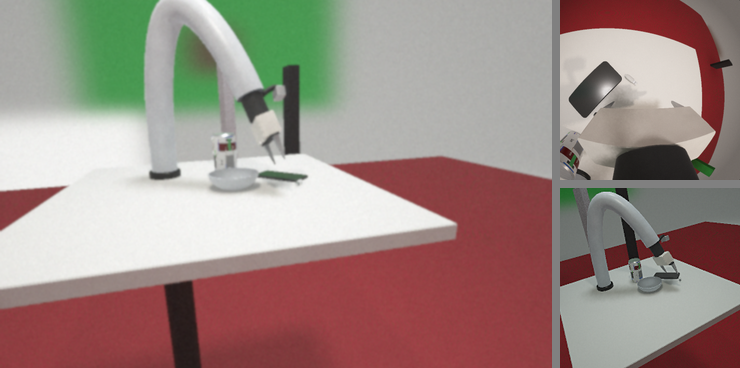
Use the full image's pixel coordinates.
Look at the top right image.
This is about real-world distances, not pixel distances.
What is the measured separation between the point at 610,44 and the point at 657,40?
156 millimetres

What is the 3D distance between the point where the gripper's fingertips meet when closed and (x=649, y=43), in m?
0.19

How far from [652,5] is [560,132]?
2.83 metres

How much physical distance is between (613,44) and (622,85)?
11.8 centimetres

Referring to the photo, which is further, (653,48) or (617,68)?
(653,48)

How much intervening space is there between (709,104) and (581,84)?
2849mm

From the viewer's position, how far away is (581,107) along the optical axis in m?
0.15

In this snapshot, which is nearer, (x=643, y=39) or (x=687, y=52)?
(x=643, y=39)

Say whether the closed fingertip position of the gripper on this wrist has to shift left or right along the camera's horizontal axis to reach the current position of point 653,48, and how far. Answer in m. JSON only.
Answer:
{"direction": "right", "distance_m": 0.025}

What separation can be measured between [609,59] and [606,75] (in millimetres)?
48

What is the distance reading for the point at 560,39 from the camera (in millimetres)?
114

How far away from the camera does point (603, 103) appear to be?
7.04 inches

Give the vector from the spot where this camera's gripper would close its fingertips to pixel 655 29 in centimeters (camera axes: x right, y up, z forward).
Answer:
(16.0, 126.3, 125.1)

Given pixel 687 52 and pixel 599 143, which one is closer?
pixel 599 143

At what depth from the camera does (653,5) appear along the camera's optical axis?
1.49 metres

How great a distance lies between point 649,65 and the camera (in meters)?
0.23

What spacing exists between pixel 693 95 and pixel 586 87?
1.203 ft

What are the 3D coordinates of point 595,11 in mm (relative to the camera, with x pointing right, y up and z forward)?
(-1023, 1598, 882)

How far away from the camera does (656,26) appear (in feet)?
4.67

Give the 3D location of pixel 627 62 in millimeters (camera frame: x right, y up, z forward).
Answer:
(-59, 73, 209)

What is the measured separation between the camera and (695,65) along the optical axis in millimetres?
337

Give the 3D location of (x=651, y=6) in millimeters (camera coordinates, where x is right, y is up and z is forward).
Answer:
(130, 2236, 1448)

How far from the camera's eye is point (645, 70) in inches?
9.06

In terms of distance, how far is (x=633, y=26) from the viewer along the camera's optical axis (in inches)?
47.78

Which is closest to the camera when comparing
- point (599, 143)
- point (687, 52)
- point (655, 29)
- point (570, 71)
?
point (599, 143)

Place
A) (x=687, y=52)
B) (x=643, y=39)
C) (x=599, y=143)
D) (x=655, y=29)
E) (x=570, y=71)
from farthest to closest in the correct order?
(x=655, y=29) → (x=687, y=52) → (x=643, y=39) → (x=570, y=71) → (x=599, y=143)

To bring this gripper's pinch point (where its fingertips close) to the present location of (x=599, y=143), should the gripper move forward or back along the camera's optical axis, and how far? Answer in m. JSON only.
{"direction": "back", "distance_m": 0.117}
